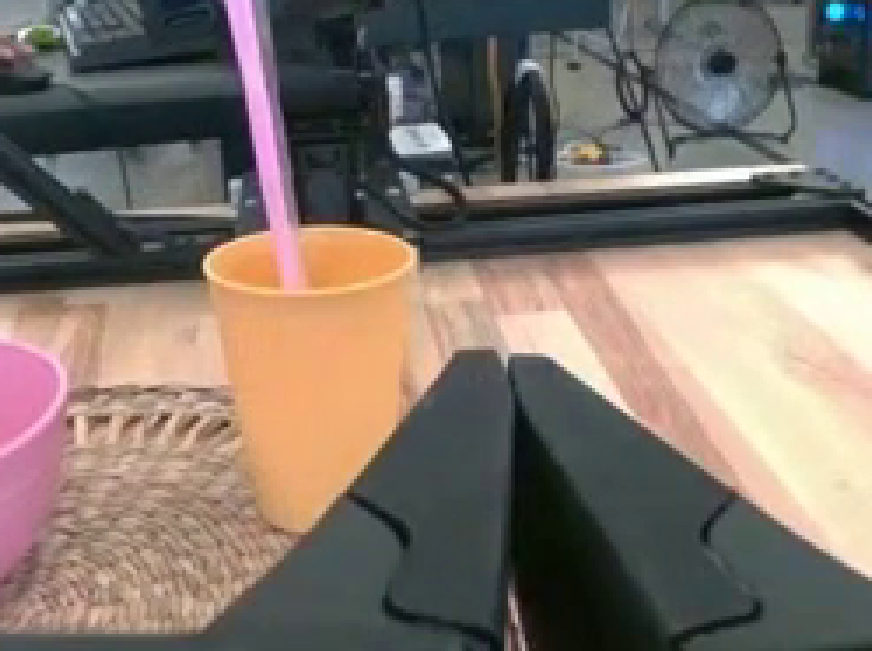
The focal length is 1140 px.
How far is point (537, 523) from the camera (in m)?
0.086
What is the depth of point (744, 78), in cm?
511.5
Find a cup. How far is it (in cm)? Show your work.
Position in the image: (313, 341)
Opposite edges: (232, 392), (404, 356)
Size in the image = √((404 − 232)² + (392 − 356)²) = 176 px
Physical size ≈ 6.6 cm
Depth = focal length × physical size / size in the image = 1140 × 6.6 / 176 = 42.8 cm
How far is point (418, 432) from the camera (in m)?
0.087
